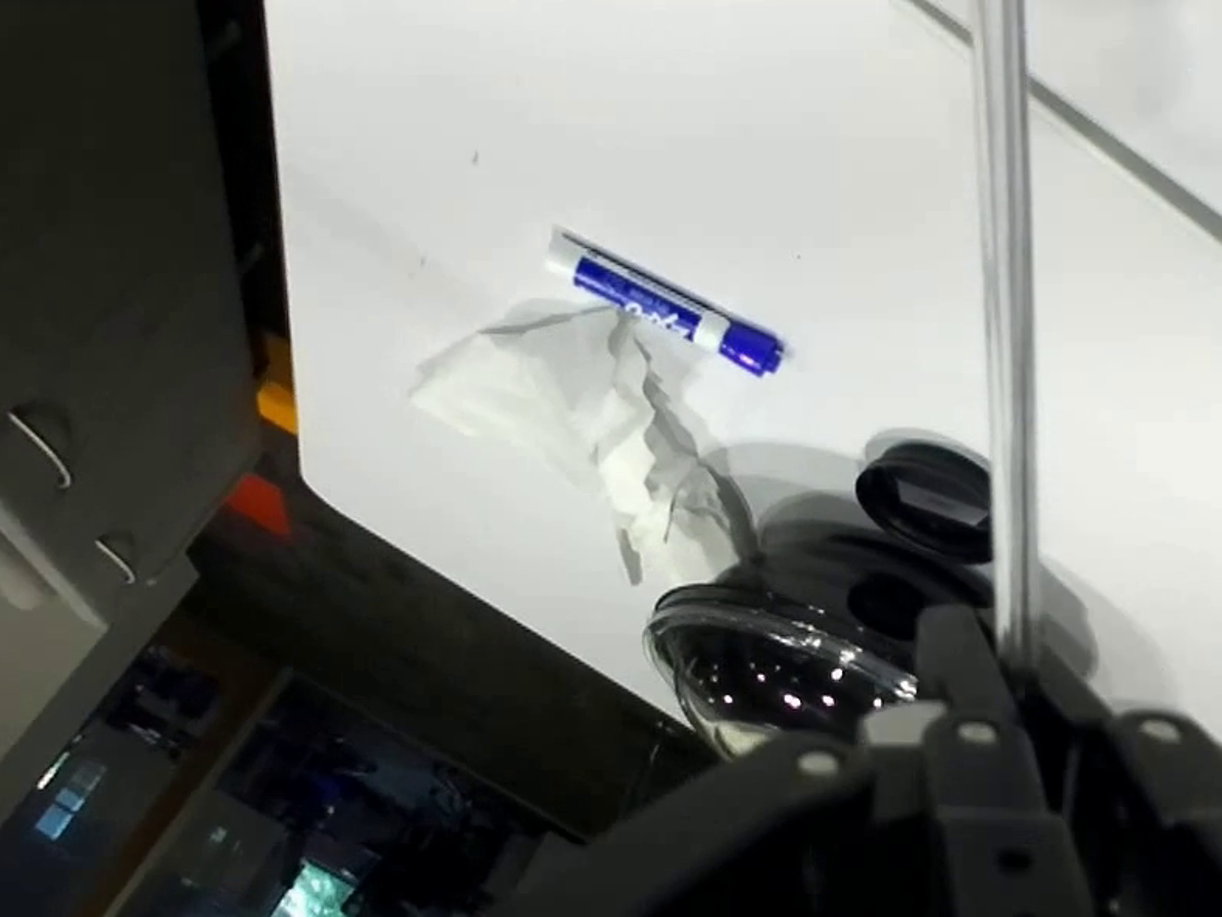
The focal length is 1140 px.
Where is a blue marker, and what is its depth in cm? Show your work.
Location: (678, 312)
Opposite edges: (549, 249), (778, 362)
Size in the image = √((778 - 549)² + (362 - 249)²) = 255 px
Actual size ≈ 12.2 cm
Depth = focal length × actual size / size in the image = 1140 × 12.2 / 255 = 54.5 cm
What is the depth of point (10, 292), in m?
1.410
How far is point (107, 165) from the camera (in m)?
1.460
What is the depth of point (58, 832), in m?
3.876
